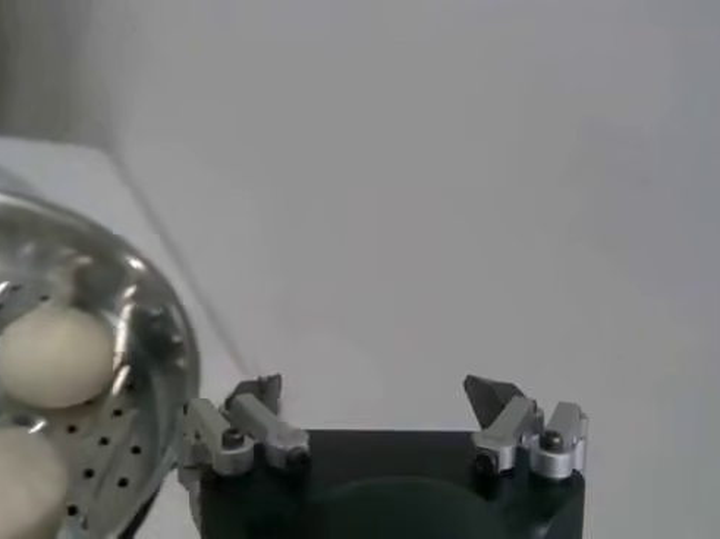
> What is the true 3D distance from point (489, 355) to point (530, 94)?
0.217 metres.
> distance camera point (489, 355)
0.424 metres.
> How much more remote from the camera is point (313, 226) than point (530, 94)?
0.148 metres.
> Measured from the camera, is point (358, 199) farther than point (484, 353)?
Yes.
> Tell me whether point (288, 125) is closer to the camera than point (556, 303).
No.
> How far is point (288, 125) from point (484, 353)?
0.324 metres.
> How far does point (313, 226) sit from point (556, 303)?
0.265 metres.
